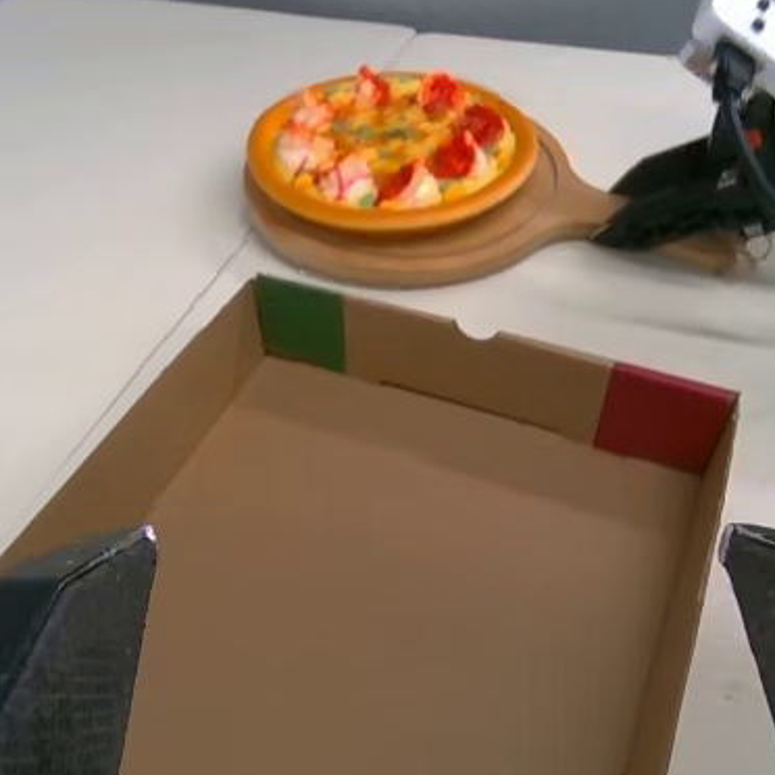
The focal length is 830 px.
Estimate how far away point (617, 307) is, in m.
0.417
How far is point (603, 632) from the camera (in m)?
0.290
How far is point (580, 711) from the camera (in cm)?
27.1
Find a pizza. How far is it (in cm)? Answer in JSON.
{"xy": [369, 140], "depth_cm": 45.6}
